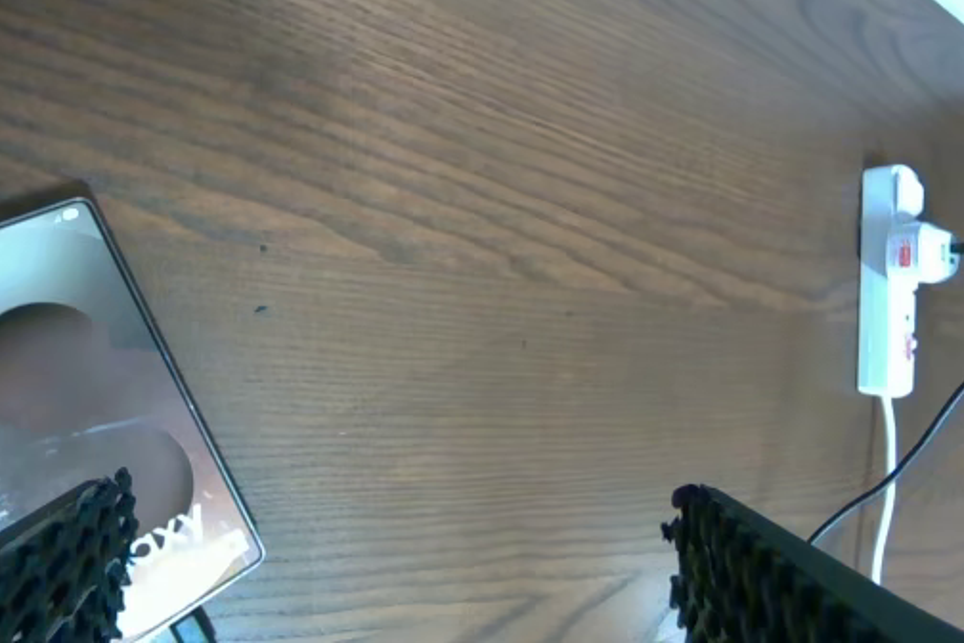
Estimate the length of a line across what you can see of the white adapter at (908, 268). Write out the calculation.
Real size ≈ 20.2 cm
Endpoints: (905, 395), (911, 171)
Apparent size = √((911 − 905)² + (395 − 171)²) = 224 px
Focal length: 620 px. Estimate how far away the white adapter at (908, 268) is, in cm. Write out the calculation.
Distance = focal length × real size / apparent size = 620 × 20.2 / 224 = 55.9 cm
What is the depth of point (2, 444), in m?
0.21
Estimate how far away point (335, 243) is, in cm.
28.9
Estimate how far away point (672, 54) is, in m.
0.42
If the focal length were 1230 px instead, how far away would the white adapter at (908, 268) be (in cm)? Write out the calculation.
Distance = focal length × real size / apparent size = 1230 × 20.2 / 224 = 110.9 cm
